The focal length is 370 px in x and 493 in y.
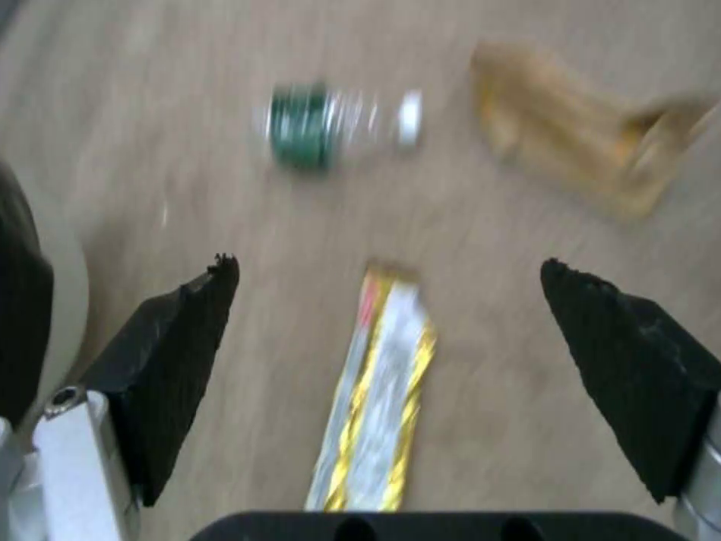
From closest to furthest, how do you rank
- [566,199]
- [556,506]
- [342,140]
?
[556,506], [566,199], [342,140]

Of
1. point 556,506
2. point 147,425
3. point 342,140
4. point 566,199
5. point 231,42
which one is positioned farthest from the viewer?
point 231,42

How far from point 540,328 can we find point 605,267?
6.7 cm

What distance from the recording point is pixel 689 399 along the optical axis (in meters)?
0.07

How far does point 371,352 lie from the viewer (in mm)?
313

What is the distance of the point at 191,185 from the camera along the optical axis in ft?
1.44

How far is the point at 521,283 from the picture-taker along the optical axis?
0.32 meters

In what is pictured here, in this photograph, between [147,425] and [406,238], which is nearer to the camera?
[147,425]

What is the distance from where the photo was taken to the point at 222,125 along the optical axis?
45.6cm

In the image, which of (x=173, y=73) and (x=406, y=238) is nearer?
(x=406, y=238)

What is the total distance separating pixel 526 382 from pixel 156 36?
1.969 feet

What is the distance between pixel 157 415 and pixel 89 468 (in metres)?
0.02

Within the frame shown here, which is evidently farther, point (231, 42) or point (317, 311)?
point (231, 42)

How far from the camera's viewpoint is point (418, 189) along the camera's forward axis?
0.37 meters

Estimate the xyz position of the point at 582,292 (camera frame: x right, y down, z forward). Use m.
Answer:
(0.062, 0.005, 0.103)

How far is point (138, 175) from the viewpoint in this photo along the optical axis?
46.4cm

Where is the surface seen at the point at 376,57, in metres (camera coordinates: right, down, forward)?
(0.019, -0.188, 0.434)

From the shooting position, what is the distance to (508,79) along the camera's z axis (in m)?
0.34

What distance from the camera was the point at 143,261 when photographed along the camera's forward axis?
1.375 ft

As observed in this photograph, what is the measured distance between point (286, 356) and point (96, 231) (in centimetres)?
29.2

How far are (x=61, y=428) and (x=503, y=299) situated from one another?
307 mm

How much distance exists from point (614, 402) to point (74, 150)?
0.64m

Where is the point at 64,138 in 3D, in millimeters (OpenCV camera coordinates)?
(-417, -140, 518)
